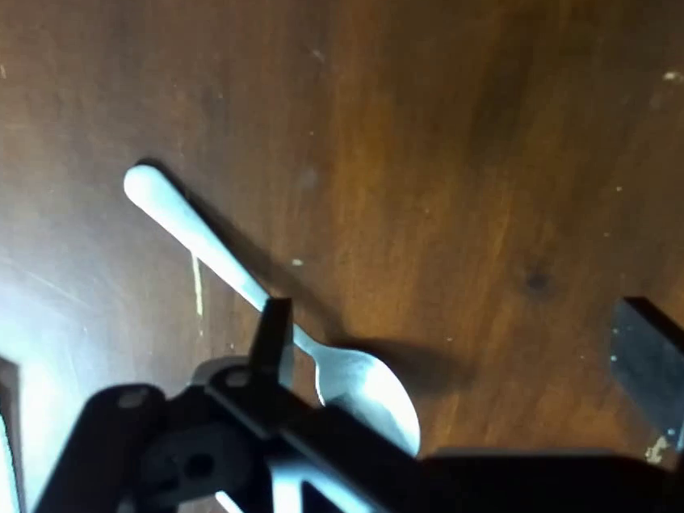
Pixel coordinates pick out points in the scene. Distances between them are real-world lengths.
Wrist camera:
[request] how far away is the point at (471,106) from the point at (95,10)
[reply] approx. 4.2 inches
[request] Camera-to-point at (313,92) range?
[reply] approx. 6.6 inches
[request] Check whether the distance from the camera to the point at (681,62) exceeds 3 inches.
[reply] yes
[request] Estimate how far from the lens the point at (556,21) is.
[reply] approx. 6.2 inches
